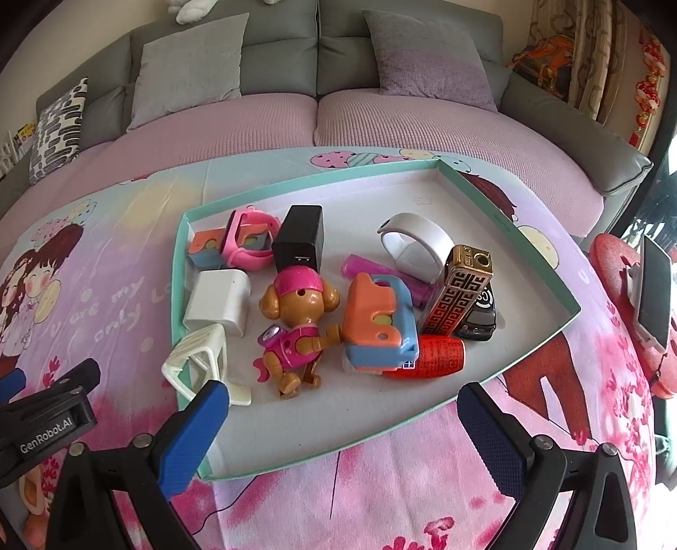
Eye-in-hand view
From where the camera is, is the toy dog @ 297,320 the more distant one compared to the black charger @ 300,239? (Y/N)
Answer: N
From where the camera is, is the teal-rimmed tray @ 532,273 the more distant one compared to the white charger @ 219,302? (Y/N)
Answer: Y
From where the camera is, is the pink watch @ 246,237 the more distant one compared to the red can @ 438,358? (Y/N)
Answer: Y
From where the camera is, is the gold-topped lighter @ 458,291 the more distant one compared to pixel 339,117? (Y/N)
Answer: N
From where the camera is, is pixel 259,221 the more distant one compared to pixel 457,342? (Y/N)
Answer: Y
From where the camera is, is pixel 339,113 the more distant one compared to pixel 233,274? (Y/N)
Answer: Y
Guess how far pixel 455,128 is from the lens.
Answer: around 18.9 inches
